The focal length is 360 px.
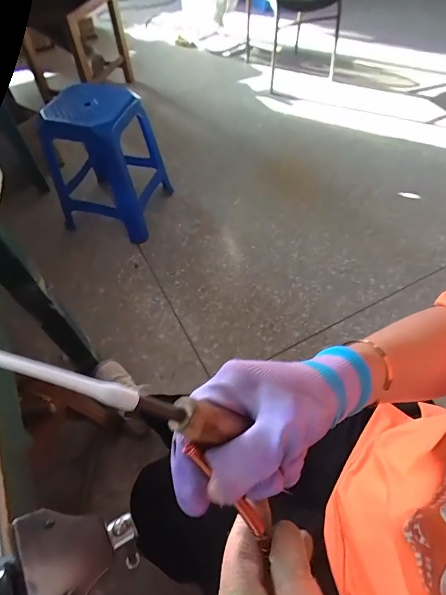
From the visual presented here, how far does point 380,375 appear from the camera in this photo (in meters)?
0.28

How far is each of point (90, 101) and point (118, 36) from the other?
1.38 meters

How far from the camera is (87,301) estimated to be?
3.976ft

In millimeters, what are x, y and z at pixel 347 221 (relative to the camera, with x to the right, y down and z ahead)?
(510, -310, 1458)

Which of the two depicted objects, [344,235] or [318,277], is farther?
[344,235]

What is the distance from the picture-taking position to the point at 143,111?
1340 millimetres

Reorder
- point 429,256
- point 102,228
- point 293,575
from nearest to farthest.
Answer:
point 293,575
point 429,256
point 102,228

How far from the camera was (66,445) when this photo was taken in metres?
0.88

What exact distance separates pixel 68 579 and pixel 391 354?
0.25 m

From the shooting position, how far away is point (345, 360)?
0.25 meters

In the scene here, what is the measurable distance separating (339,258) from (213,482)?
4.214ft

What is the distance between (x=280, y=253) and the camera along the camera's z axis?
134.2cm

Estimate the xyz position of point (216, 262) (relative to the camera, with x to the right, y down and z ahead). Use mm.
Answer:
(-23, -130, 1320)

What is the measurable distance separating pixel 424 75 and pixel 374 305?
5.240ft

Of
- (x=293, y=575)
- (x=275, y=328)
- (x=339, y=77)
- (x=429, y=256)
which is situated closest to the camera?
(x=293, y=575)

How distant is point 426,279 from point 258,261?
58.7 centimetres

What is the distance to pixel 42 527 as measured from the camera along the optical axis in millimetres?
177

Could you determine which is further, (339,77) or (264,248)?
(339,77)

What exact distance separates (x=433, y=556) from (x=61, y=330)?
0.73m

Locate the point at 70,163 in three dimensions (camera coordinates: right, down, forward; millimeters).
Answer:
(-718, -633, 1681)

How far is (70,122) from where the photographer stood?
1139mm

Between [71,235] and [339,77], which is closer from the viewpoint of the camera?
[71,235]

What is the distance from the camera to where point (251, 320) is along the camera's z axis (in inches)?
46.17
